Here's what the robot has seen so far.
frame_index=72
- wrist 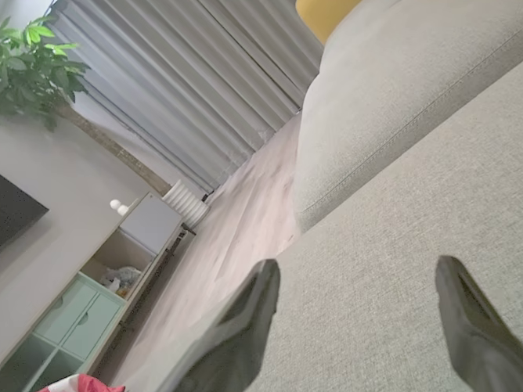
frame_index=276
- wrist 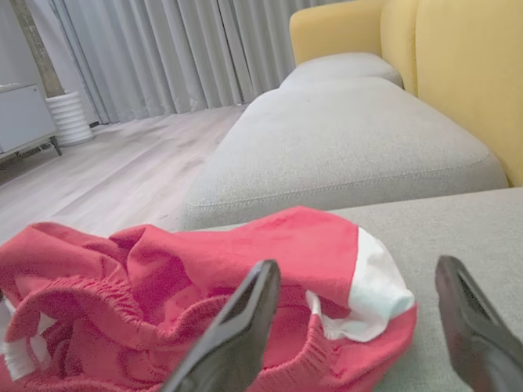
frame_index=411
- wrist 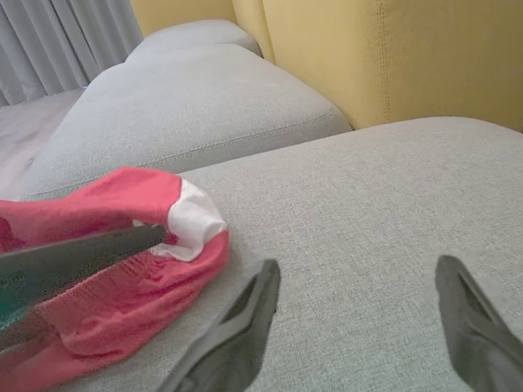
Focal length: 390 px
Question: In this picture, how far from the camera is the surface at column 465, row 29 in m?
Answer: around 0.57 metres

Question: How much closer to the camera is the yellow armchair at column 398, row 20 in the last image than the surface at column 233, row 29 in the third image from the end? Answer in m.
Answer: 3.06 metres

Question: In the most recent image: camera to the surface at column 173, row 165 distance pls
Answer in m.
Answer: around 0.67 metres

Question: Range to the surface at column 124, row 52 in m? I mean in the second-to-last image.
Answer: around 3.83 metres

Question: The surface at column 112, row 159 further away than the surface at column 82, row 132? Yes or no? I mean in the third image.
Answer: no

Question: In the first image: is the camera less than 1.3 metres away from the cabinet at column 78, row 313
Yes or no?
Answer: no

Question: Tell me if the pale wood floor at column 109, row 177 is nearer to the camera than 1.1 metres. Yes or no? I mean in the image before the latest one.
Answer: no

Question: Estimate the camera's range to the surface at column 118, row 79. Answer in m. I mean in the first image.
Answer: around 4.04 metres

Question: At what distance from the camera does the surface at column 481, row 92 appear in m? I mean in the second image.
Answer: around 0.72 metres

